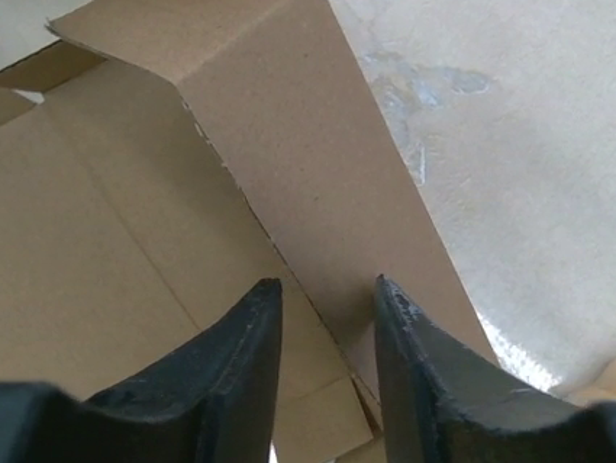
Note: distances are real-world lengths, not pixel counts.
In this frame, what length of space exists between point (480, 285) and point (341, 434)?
0.099 metres

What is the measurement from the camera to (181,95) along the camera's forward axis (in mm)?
110

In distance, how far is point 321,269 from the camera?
0.457 feet

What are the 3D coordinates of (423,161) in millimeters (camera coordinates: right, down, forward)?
(60, -36, 294)

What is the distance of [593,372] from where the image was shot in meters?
0.267

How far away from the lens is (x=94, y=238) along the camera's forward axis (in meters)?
0.222

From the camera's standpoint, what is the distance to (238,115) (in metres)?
0.119

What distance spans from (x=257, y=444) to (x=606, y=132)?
0.263 meters

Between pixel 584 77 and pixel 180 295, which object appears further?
pixel 584 77

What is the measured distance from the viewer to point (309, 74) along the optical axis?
0.423 ft

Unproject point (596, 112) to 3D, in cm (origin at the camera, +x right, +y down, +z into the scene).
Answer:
(15.0, -6.2, 28.8)

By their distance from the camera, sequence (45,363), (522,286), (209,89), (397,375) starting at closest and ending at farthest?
1. (397,375)
2. (209,89)
3. (45,363)
4. (522,286)

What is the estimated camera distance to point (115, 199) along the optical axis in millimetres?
219

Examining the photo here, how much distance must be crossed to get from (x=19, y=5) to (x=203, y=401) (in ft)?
1.125

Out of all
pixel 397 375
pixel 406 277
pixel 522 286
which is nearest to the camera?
pixel 397 375

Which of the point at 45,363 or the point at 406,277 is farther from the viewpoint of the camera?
the point at 45,363

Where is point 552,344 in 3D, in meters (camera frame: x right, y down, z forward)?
(0.119, 0.055, 0.271)

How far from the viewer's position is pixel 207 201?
21.9 cm

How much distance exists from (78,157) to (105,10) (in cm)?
9.0

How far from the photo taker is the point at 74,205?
0.217 m

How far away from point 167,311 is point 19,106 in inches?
3.73

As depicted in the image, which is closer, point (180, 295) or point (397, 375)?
point (397, 375)

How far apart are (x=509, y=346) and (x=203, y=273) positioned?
15.1 cm
